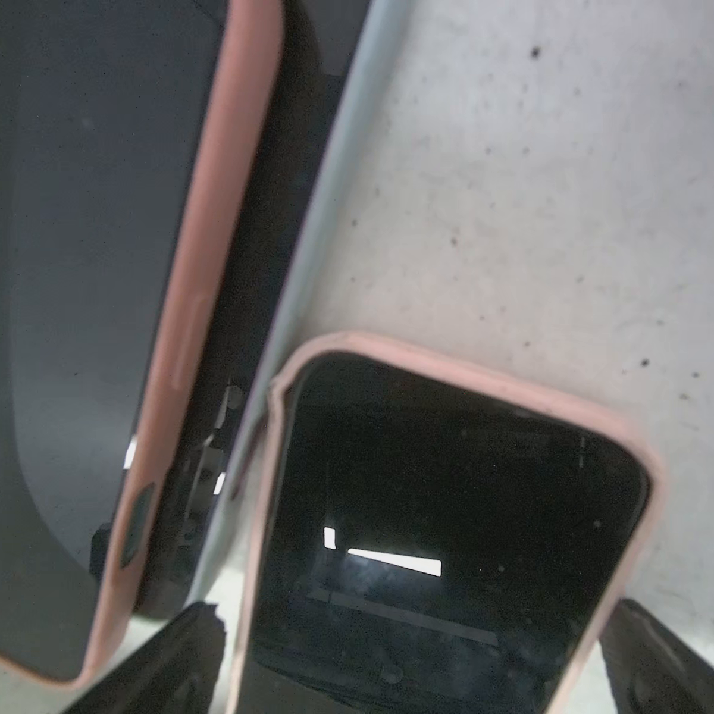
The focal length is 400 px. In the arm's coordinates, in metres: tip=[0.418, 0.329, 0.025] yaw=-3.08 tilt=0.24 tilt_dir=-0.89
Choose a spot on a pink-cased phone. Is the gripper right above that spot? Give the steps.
Pink-cased phone: at (534, 397)
Spot straight below the gripper: (416, 602)
Offset right in the image: about 0.023 m
Offset up in the image: about 0.050 m
Image right, in the arm's axes = (cos(yaw), sin(yaw)) = (cos(-3.08), sin(-3.08)) = (-0.998, -0.062)
Image up, in the arm's axes = (-sin(yaw), cos(yaw)) = (0.062, -0.998)
Move = offset right * image right + offset up * image up = 0.023 * (-0.998, -0.062) + 0.050 * (0.062, -0.998) = (-0.020, -0.051) m
New position = tip + move = (0.418, 0.329) + (-0.020, -0.051) = (0.398, 0.278) m
Length of the move = sqrt((-0.020)^2 + (-0.051)^2) = 0.055 m
Lined up (within 0.02 m)? 0.055 >= 0.02, so no
